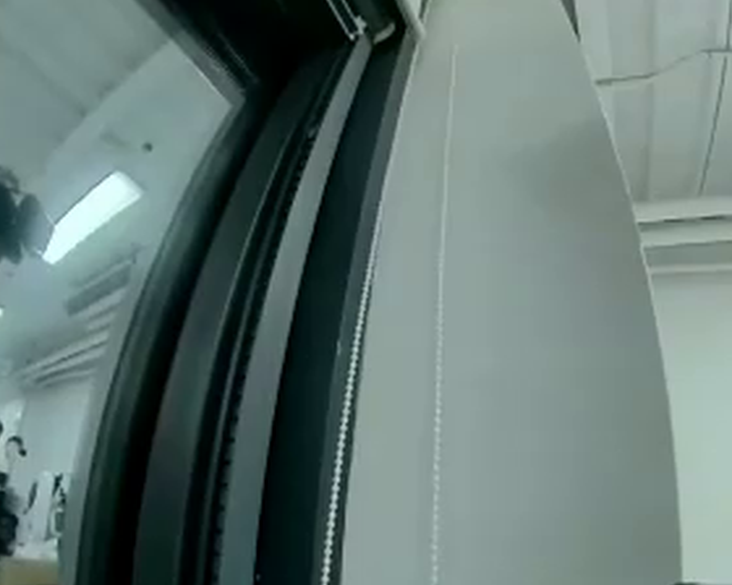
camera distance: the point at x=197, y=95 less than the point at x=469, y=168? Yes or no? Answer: no
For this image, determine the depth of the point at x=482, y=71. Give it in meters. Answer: 0.498 meters
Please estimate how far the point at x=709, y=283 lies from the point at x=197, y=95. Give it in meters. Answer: 2.600 meters
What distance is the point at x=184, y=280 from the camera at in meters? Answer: 0.379 meters
